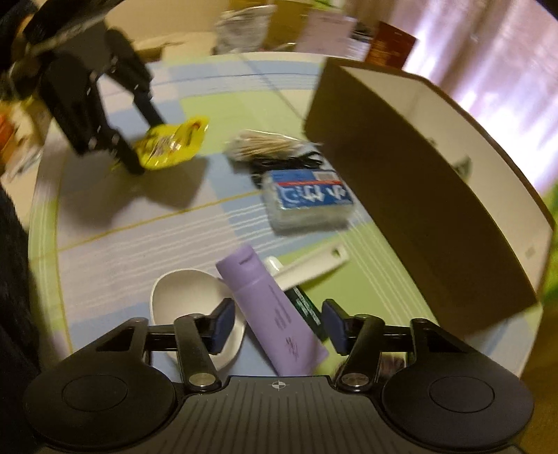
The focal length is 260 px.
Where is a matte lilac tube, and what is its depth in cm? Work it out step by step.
Position in the image: (295, 350)
Edge pixels: (251, 328), (289, 300)
Apparent span = sqrt((289 - 251)^2 + (328 - 300)^2) = 47 px
Actual span: about 3.1 cm
Depth = focal length * actual span / apparent span = 260 * 3.1 / 47 = 17.1 cm
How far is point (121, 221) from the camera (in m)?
0.21
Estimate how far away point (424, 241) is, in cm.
22.4
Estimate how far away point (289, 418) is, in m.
0.04
